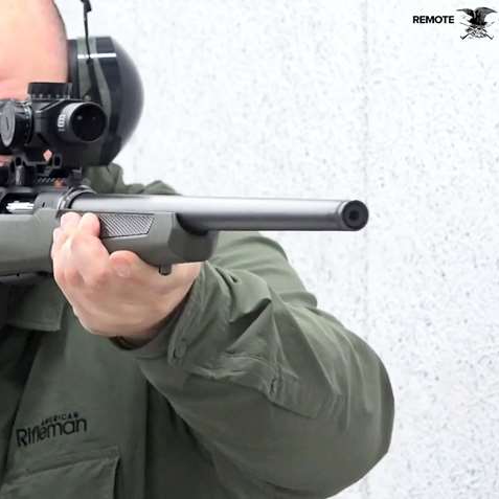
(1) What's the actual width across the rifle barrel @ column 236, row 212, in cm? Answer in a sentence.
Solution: From the image, the width of the rifle barrel @ column 236, row 212 is estimated at 1.8 cm.
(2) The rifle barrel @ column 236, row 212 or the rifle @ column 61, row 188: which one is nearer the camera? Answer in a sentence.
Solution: Between the rifle barrel @ column 236, row 212 and the rifle @ column 61, row 188, the one that comes first in depth is the rifle barrel.
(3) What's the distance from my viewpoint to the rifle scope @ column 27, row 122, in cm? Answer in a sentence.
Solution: Measured from the camera, the rifle scope @ column 27, row 122 is 131.9 cm away.
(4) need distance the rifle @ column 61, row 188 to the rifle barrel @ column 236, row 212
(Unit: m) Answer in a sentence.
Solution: As the crow flies, the rifle @ column 61, row 188 to the rifle barrel @ column 236, row 212 is 0.221 m.
